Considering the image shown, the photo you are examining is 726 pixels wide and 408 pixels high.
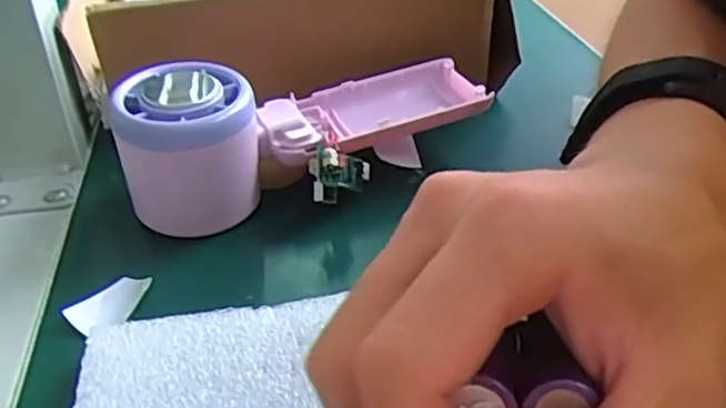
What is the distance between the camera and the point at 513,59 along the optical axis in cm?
38.1

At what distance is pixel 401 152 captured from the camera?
0.324 metres

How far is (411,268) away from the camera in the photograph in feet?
0.481

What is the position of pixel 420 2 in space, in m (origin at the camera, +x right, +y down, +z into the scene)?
(0.029, -0.103, 0.356)

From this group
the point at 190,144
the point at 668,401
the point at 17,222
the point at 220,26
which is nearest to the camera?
the point at 668,401

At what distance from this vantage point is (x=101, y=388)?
0.211 metres

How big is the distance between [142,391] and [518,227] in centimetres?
13.3

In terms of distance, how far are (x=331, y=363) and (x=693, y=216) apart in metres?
0.092

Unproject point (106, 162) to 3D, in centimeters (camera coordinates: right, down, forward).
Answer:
(-12.6, -2.0, 34.3)

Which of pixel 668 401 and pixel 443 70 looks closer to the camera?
pixel 668 401

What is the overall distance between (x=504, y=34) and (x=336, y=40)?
8.9 cm

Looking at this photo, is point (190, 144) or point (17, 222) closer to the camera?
point (190, 144)

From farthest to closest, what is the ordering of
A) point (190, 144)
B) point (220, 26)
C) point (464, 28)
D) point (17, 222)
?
1. point (464, 28)
2. point (220, 26)
3. point (17, 222)
4. point (190, 144)

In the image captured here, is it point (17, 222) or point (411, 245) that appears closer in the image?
point (411, 245)

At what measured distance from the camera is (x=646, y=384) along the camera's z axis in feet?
0.458

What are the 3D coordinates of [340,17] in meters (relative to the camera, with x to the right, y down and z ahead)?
(-0.011, -0.093, 0.349)

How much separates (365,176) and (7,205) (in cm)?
15.9

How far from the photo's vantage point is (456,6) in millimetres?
362

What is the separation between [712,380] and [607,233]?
37mm

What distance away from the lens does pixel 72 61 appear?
1.078 ft

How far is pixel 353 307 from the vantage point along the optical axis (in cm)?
14.9

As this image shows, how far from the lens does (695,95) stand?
227mm

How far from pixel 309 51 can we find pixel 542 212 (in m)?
0.250
